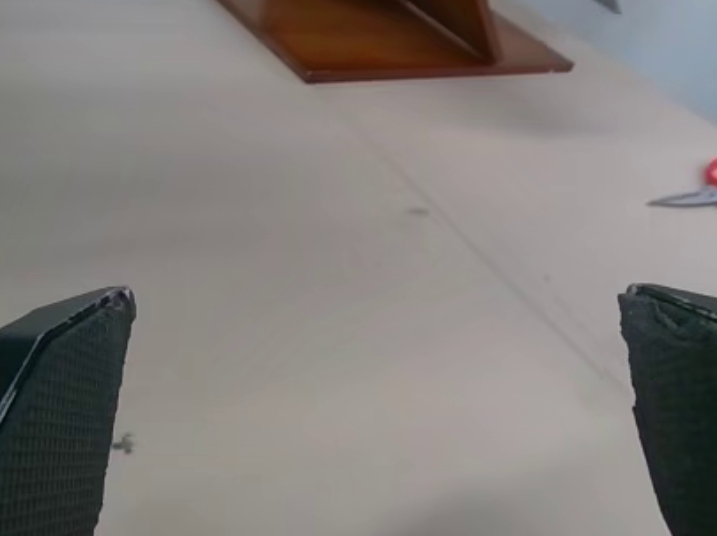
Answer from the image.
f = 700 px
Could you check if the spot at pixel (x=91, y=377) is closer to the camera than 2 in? No
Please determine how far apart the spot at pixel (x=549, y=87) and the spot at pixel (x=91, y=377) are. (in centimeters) Around 53.1 cm, point to point.
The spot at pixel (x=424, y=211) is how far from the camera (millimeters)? Roughly 363 mm from the viewpoint.
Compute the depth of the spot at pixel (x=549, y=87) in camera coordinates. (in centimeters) Around 55.7 cm.
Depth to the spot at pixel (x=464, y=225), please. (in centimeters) Close to 36.3 cm.
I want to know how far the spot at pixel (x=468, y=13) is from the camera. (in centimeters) Looks like 50.7 cm.
